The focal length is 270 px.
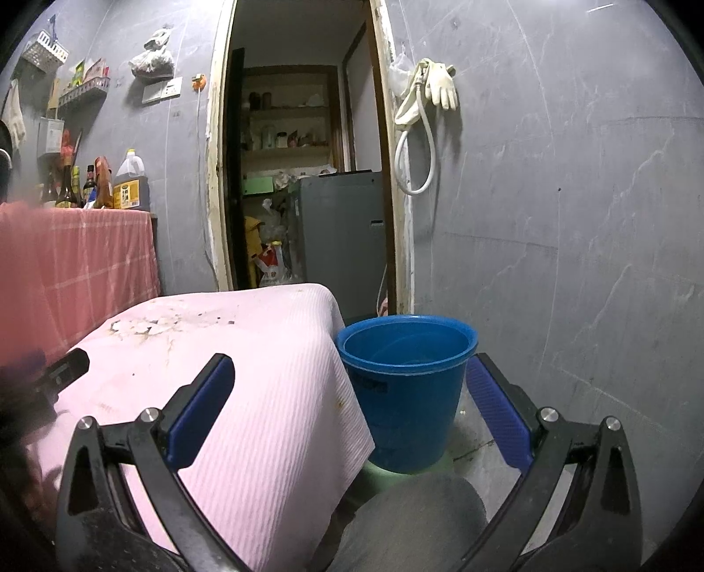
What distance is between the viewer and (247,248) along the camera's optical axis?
1.77m

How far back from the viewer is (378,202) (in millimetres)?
1396

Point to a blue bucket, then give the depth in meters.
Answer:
(405, 387), 0.381 meters

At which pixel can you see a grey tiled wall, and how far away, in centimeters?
[572, 220], 44.5 centimeters

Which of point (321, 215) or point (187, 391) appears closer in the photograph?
point (187, 391)

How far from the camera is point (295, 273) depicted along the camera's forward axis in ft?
5.67

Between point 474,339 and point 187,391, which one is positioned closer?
point 187,391

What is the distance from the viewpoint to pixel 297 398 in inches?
9.02

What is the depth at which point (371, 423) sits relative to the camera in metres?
0.43

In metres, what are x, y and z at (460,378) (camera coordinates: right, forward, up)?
(0.198, 0.418, -0.172)

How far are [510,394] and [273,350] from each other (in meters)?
0.26

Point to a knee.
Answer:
(418, 524)

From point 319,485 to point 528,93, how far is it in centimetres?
87.9

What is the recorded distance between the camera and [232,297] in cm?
51.2

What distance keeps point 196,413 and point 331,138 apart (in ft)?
7.78

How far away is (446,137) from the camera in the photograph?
2.780 feet

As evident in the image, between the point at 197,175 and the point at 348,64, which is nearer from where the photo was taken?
the point at 197,175

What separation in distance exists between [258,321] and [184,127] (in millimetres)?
859

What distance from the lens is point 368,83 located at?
146.1 centimetres

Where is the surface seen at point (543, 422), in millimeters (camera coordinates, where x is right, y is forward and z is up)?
(59, 56, -43)
